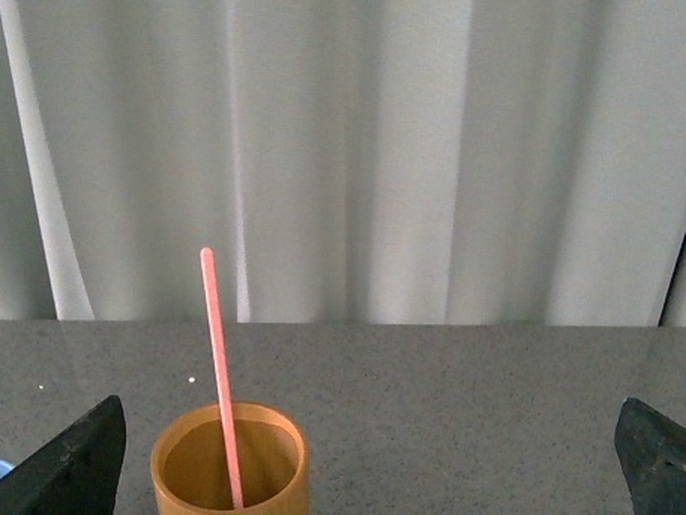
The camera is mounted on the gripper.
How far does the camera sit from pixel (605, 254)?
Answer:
61.7cm
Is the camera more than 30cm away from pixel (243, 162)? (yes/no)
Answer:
yes
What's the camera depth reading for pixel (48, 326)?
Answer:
62.4cm
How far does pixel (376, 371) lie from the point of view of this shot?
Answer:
57.1cm
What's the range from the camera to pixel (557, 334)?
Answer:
63.4cm
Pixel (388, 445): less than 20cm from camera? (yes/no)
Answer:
no
